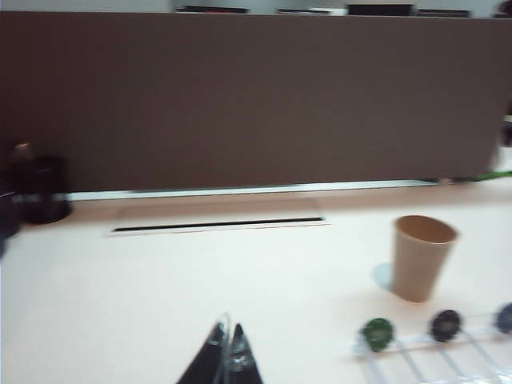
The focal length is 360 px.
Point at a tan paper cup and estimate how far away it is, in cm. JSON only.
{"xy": [426, 248], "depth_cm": 42.0}
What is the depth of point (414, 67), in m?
0.700
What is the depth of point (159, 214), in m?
0.683
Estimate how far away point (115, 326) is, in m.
0.419
